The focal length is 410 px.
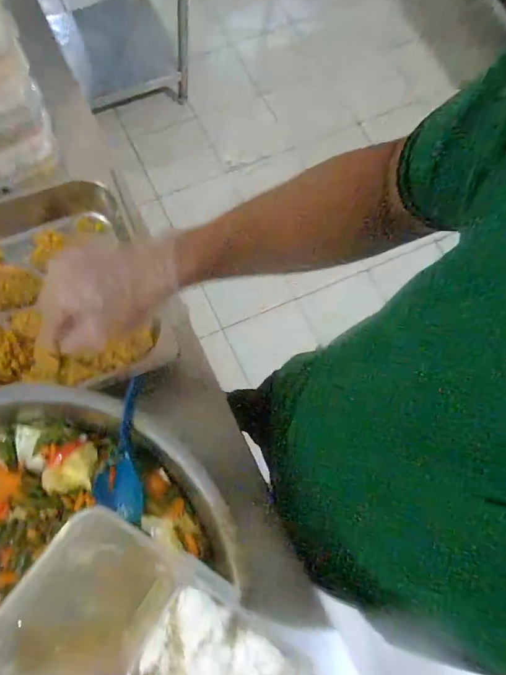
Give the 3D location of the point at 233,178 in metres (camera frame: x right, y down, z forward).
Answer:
(-0.107, -0.625, 1.784)

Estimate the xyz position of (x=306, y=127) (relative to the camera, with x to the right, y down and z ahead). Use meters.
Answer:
(0.203, -0.897, 2.014)

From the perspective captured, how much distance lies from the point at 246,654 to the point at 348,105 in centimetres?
210.2

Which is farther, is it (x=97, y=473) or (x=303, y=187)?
(x=97, y=473)

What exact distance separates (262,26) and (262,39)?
0.137ft

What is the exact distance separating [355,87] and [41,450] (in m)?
1.977

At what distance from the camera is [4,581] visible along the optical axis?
0.401 m

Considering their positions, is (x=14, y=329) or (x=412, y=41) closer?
(x=14, y=329)

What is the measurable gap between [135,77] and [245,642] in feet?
6.959

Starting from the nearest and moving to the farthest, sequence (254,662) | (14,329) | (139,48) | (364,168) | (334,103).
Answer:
(254,662) → (364,168) → (14,329) → (139,48) → (334,103)

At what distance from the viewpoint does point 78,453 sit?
445 millimetres

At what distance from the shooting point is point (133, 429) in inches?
16.69

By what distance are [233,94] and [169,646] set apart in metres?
2.066

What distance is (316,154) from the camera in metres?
2.018

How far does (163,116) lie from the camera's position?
180.5 centimetres

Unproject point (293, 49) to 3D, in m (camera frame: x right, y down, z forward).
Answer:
(0.132, -1.156, 1.897)

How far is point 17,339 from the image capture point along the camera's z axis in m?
0.542

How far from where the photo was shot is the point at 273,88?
200.0 centimetres

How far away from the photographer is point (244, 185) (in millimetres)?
1815

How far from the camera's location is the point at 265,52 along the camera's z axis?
76.62 inches

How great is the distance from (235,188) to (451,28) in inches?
36.80

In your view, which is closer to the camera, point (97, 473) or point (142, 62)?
point (97, 473)

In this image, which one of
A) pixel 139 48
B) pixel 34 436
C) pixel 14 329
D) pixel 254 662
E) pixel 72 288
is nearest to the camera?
pixel 254 662
